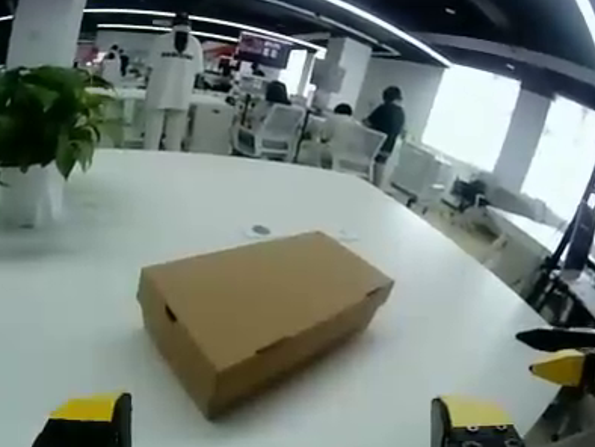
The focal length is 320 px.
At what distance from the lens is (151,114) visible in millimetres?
2578

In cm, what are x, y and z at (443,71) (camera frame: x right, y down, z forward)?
(291.7, -310.5, 544.4)

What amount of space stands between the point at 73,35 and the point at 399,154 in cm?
557.6

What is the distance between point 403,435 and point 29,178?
0.68m

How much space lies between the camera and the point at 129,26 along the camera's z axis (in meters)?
5.03

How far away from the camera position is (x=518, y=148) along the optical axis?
433.5cm

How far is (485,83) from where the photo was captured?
15.579 feet

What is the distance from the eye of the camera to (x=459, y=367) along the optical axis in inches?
17.03

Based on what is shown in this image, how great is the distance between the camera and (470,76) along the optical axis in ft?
16.36

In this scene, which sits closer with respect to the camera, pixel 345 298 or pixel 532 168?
pixel 345 298

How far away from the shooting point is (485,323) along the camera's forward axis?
0.58 meters

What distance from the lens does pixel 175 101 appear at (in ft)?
8.40

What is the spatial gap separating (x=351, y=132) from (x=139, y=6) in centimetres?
511.4

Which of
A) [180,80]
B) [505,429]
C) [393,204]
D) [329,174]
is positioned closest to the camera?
[505,429]

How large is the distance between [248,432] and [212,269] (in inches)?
7.11

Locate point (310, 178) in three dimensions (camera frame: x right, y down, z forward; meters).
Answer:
(0.048, -0.164, 1.170)

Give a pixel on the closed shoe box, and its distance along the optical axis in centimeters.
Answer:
[262,311], 30.6 centimeters

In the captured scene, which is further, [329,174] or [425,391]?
[329,174]
